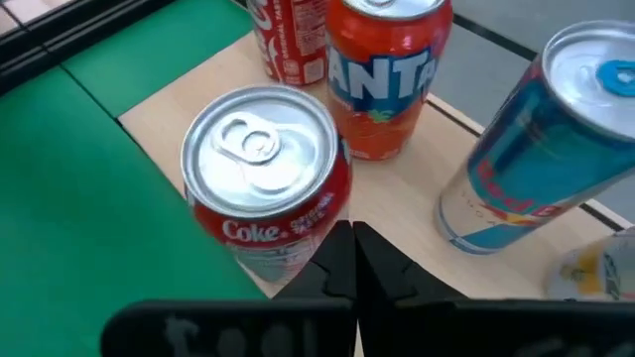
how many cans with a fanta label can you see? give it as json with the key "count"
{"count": 1}
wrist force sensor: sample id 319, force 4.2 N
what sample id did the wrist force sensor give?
The wrist force sensor gave sample id 319.
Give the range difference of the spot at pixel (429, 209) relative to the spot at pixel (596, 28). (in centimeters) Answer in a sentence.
It's 12.9 cm deeper.
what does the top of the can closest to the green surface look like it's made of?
It looks like it's made of shiny silver metal, probably aluminum.
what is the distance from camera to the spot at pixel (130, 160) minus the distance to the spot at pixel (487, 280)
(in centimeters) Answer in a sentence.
The gap is 10.7 cm.
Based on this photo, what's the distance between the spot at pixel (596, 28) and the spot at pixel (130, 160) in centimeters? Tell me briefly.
Somewhere around 35.4 cm.
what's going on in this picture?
Several drink cans, including coke, fanta and red bull, are standing on a light brown and green surface with a black gripper in front of them.
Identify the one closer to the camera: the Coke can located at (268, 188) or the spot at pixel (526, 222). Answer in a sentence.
The Coke can located at (268, 188) is the nearer one.
